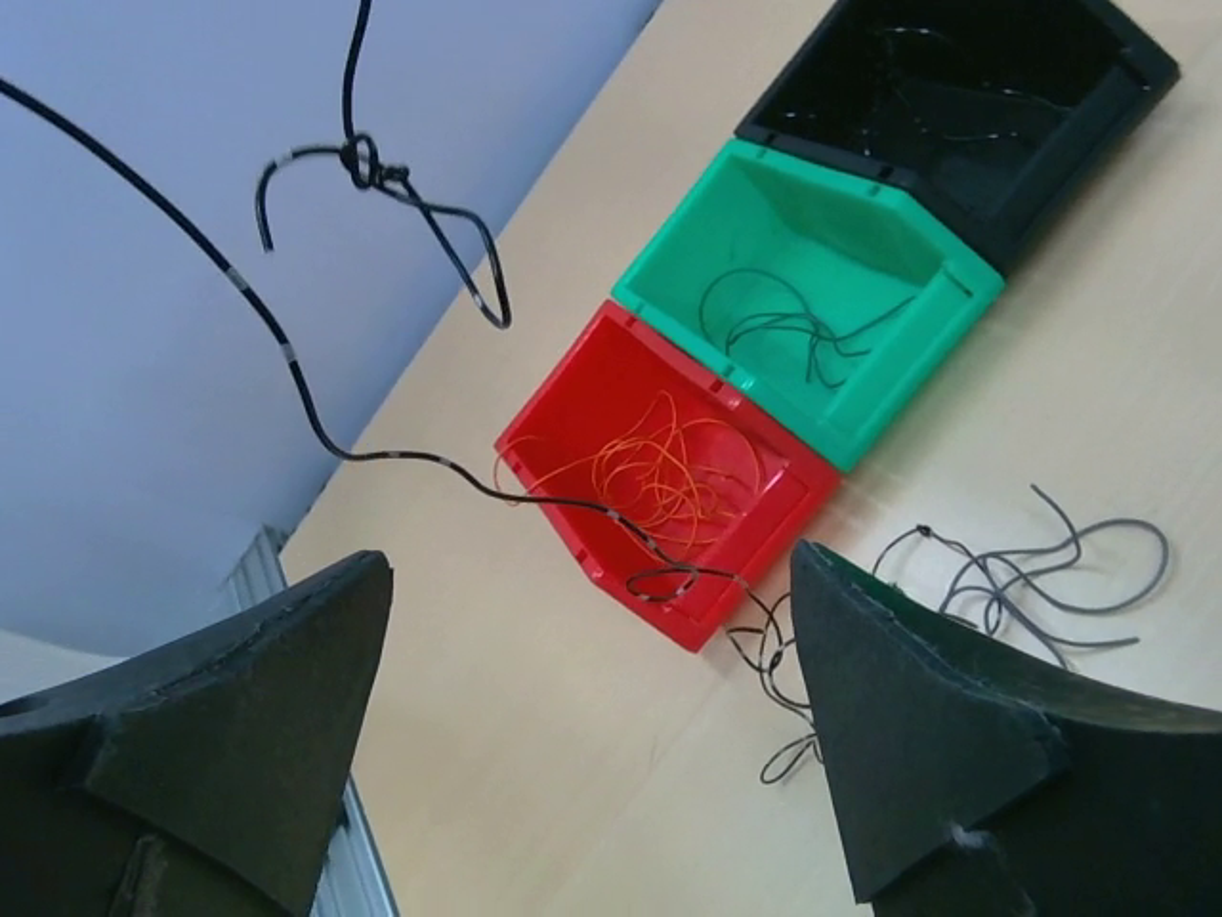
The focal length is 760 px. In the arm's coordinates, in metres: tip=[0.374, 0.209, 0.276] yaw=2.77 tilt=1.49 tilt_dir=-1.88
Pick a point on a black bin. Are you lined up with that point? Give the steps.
Black bin: at (982, 106)
Where the gripper would land if lowered straight down: (967, 771)
Gap right in the picture: about 0.109 m
Gap up in the picture: about 0.347 m
Picture right, in the arm's axes = (cos(yaw), sin(yaw)) = (cos(2.77), sin(2.77)) = (-0.932, 0.363)
Picture up, in the arm's axes = (-sin(yaw), cos(yaw)) = (-0.363, -0.932)
Move = gap right * picture right + gap up * picture up = 0.109 * (-0.932, 0.363) + 0.347 * (-0.363, -0.932) = (-0.228, -0.284) m
New position = tip + move = (0.374, 0.209) + (-0.228, -0.284) = (0.146, -0.075) m
Distance to move = sqrt((-0.228)^2 + (-0.284)^2) = 0.364 m
Lined up (within 0.02 m)? 0.364 >= 0.02, so no
